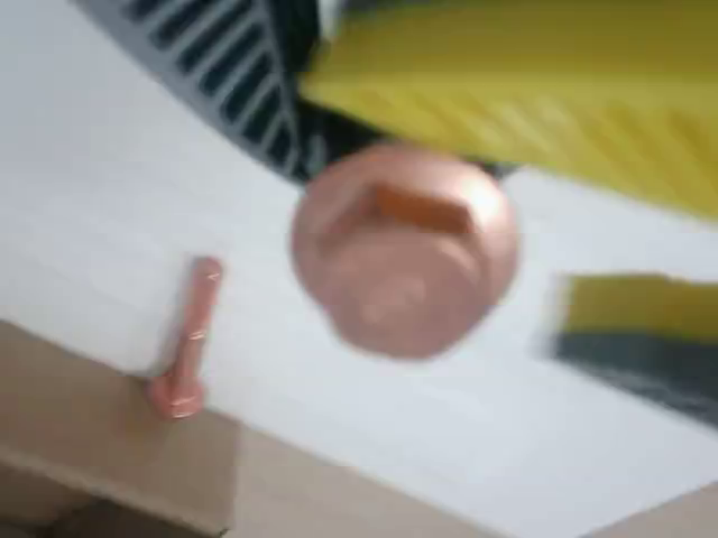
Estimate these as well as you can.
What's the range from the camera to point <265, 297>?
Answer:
about 29.6 cm
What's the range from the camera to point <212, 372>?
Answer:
about 30.4 cm
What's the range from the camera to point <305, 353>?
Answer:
about 29.7 cm
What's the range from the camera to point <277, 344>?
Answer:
about 29.8 cm
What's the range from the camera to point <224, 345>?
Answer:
about 30.2 cm
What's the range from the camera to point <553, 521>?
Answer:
about 20.9 cm
